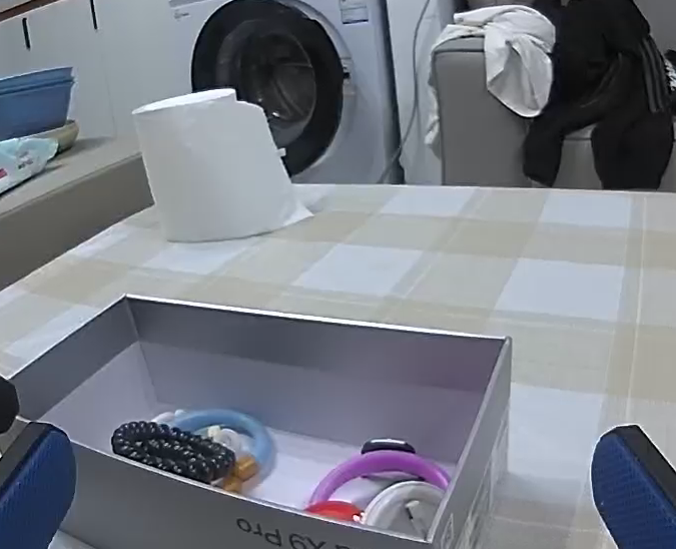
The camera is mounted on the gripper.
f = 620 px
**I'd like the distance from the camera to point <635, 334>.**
31.1 cm

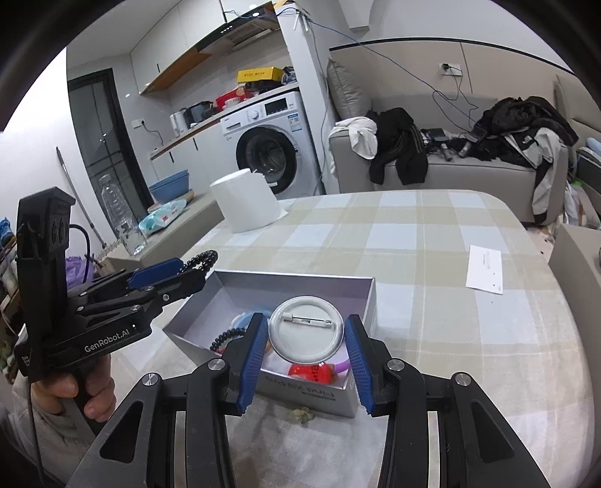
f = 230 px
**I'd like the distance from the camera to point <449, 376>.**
14.8 cm

